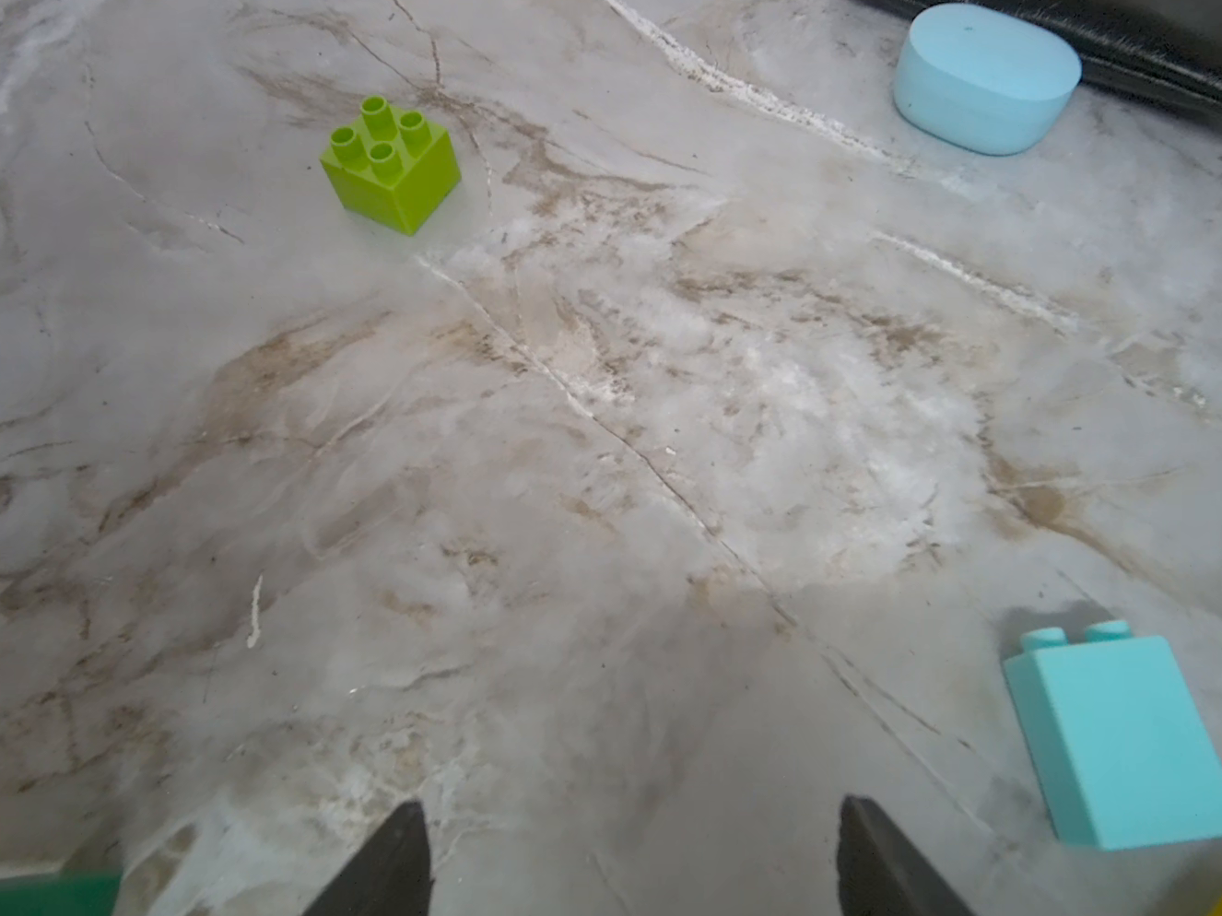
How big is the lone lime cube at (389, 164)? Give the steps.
Physical size: about 3.9 cm
Endpoints: (356, 211), (424, 116)
Size in the image = sqrt((424 - 356)^2 + (211 - 116)^2) = 117 px
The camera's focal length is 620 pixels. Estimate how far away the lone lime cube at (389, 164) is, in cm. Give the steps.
Distance = focal length * physical size / size in the image = 620 * 3.9 / 117 = 20.7 cm
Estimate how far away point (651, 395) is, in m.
0.191
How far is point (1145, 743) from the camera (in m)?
0.135
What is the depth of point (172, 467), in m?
0.183
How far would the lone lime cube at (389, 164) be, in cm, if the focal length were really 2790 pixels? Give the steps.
Distance = focal length * physical size / size in the image = 2790 * 3.9 / 117 = 93.0 cm
